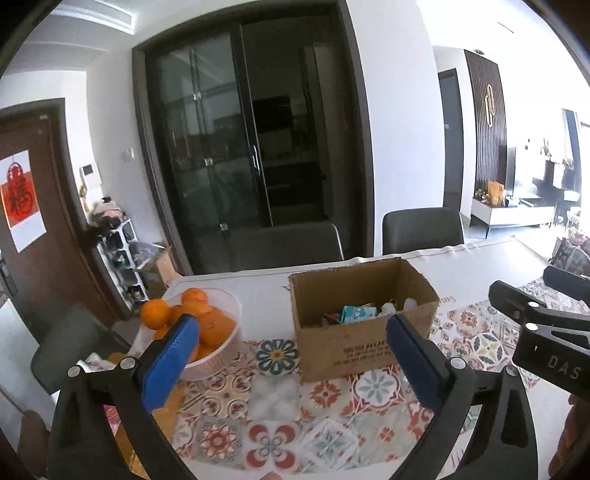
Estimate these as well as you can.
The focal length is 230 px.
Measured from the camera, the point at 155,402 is 63 mm away.
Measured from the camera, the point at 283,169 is 1875 mm away.
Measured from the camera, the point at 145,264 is 1467 mm away.
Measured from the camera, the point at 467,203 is 2317 mm away.
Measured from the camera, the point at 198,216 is 1652 mm away.
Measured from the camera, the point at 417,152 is 1283 mm away.
